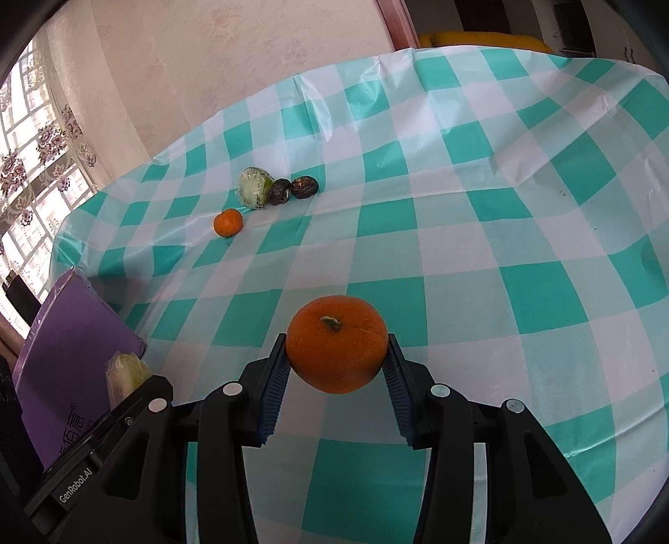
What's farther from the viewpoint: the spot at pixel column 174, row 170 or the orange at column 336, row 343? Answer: spot at pixel column 174, row 170
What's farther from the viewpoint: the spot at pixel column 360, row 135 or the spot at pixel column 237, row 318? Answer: spot at pixel column 360, row 135
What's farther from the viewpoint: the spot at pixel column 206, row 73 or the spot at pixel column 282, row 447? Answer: spot at pixel column 206, row 73
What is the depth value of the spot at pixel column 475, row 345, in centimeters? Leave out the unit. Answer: 12.7
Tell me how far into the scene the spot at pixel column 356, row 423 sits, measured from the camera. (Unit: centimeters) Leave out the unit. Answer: 12.0
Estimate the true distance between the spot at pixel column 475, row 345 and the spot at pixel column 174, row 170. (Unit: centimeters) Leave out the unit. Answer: 56.1
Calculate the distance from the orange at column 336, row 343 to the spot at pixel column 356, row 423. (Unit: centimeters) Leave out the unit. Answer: 5.9
